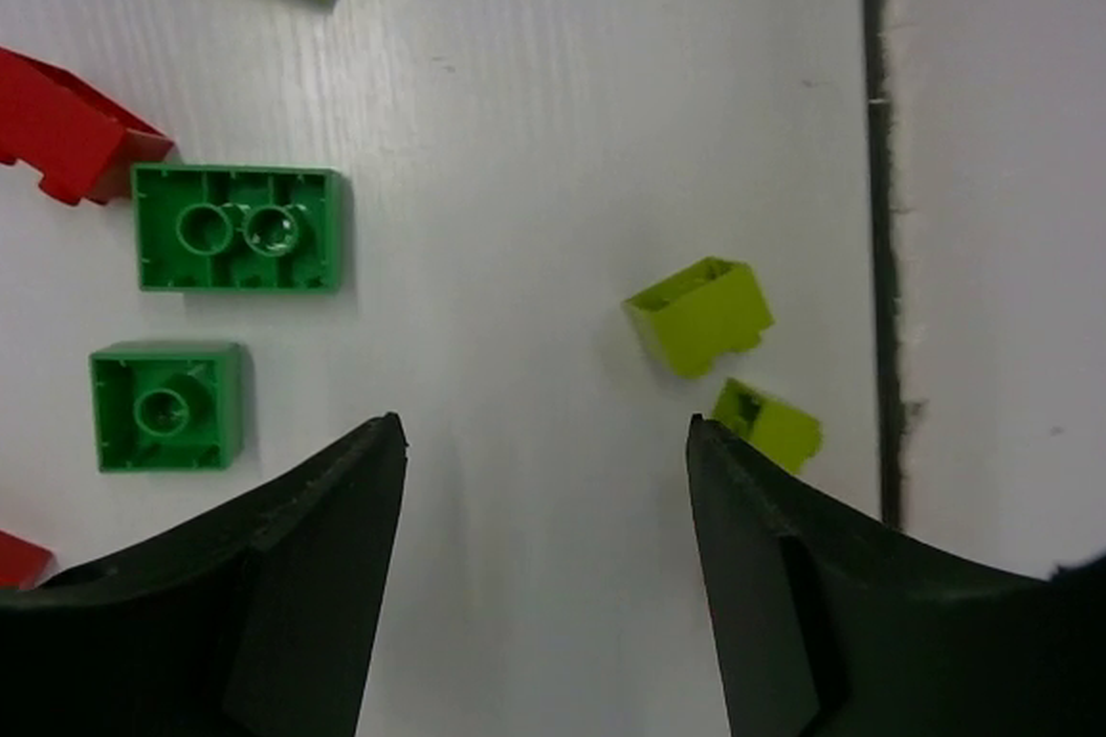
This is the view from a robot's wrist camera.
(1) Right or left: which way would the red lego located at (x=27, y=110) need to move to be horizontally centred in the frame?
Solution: Right
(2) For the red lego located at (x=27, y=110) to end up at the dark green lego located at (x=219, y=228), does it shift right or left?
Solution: Right
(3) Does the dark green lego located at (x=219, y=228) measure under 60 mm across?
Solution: Yes
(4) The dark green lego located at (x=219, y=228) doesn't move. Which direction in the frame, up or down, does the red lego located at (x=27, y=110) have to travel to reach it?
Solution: Down
